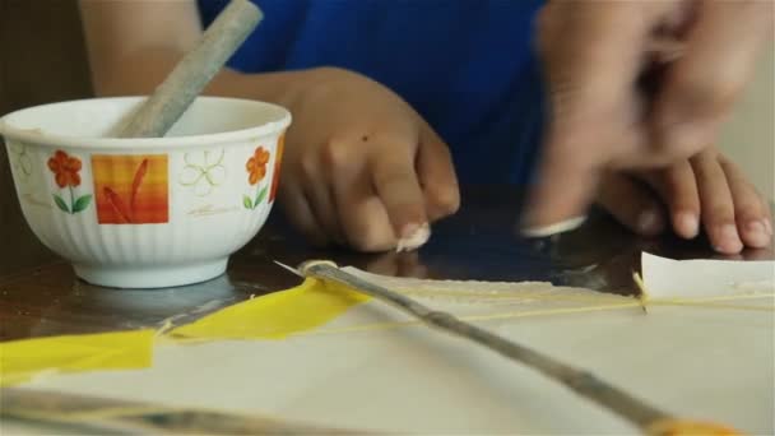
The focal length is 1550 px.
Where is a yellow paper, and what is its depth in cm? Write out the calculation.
Position in the image: (274, 314)
Endpoints: (170, 334), (366, 296)
Size in the image = √((366 − 170)² + (334 − 296)²) = 200 px
Real size ≈ 7.9 cm
Distance = focal length × real size ÷ size in the image = 1550 × 7.9 ÷ 200 = 61.2 cm
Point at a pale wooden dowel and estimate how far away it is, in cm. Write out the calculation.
Position in the image: (501, 346)
Endpoints: (302, 264), (672, 420)
Size in the image = √((672 − 302)² + (420 − 264)²) = 402 px
Real size ≈ 13.8 cm
Distance = focal length × real size ÷ size in the image = 1550 × 13.8 ÷ 402 = 53.2 cm
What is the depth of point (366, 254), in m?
0.714
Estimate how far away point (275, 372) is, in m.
0.550
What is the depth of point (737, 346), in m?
0.575
